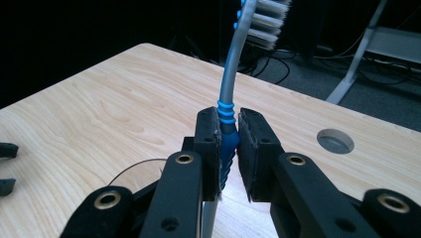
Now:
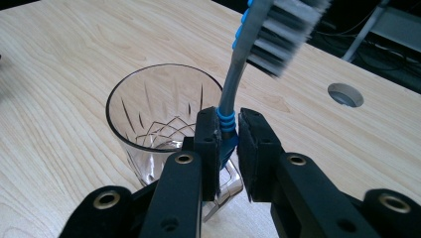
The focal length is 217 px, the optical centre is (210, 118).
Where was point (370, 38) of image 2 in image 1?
[368, 55]
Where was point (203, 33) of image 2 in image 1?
[194, 95]
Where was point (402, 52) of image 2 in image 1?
[405, 63]
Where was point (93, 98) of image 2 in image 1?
[97, 177]
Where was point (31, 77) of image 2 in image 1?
[43, 163]
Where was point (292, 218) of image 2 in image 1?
on the gripper
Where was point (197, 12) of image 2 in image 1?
[188, 74]
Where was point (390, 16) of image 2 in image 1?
[382, 35]
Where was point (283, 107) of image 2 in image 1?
hidden
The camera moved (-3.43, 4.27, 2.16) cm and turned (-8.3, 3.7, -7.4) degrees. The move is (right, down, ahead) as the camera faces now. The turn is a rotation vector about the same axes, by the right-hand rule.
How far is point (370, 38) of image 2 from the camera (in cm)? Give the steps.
Same point in image 1: (368, 55)
Lens distortion: small
Corrected for the turn = (368, 55) rotated by (8.3, -3.7, 7.4) degrees = (363, 44)
Disparity in x = 363 - 370 = -7 px, too small to triangulate
Depth by eye ≈ 166.3 cm
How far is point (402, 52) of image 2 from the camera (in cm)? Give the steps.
Same point in image 1: (405, 63)
Lens distortion: small
Corrected for the turn = (405, 63) rotated by (8.3, -3.7, 7.4) degrees = (395, 57)
Disparity in x = 395 - 402 = -7 px, too small to triangulate
Depth by eye ≈ 157.2 cm
